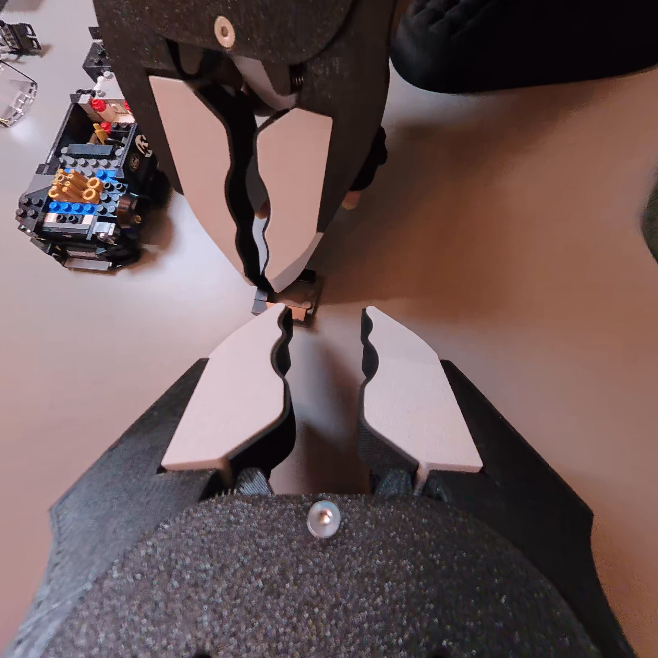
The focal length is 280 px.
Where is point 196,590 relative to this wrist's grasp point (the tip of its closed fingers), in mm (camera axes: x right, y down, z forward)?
(-18, 48, -103)

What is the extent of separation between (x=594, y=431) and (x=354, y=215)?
0.563ft

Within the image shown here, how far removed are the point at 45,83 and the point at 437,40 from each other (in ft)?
1.037

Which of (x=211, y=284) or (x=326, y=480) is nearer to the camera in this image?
(x=326, y=480)

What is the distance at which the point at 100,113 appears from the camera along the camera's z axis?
0.191 meters

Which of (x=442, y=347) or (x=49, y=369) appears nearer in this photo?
(x=442, y=347)

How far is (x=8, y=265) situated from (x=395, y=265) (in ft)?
0.875

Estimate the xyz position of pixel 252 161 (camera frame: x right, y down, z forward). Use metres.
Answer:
(-0.038, -0.083, 0.137)

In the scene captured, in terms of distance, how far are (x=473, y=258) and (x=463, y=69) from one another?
129mm

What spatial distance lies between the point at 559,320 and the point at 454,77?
17.0 centimetres

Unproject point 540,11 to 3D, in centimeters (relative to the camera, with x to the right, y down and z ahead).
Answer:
(13.0, -19.5, 16.9)

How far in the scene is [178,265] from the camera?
0.591 ft

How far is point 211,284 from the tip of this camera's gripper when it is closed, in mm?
81

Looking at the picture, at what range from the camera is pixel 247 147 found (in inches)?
4.46

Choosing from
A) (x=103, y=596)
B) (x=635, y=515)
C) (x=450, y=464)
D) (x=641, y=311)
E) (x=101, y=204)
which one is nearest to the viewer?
(x=103, y=596)

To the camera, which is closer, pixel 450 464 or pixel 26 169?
pixel 450 464

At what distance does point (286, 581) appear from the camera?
0.042m

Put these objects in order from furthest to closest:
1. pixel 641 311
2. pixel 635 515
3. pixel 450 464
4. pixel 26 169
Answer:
1. pixel 26 169
2. pixel 641 311
3. pixel 635 515
4. pixel 450 464

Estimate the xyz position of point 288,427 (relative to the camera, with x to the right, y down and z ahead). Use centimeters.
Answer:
(-1.1, 2.6, 7.4)

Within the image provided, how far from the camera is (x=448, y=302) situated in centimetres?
15.7

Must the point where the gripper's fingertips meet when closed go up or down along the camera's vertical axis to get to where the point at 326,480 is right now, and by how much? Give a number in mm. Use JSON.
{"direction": "down", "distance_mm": 87}

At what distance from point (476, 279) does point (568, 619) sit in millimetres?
147

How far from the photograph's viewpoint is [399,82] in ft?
0.645

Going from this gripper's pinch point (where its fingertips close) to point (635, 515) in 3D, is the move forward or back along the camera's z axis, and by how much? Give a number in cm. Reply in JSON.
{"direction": "back", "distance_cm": 1.9}

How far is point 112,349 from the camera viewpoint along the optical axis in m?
0.171

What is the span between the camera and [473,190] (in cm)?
17.1

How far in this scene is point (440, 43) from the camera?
0.584 feet
